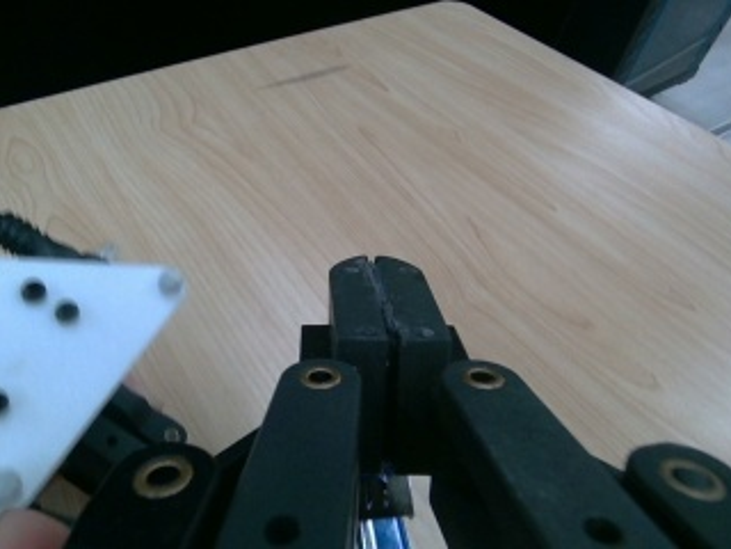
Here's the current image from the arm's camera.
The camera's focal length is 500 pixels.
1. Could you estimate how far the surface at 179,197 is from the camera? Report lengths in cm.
~31.5 centimetres
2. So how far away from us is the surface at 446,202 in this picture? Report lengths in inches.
~13.2 inches
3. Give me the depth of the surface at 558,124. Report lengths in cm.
~41.0 centimetres
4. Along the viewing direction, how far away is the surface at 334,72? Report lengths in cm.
~43.6 centimetres
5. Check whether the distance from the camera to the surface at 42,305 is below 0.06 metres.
No
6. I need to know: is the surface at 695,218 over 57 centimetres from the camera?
No
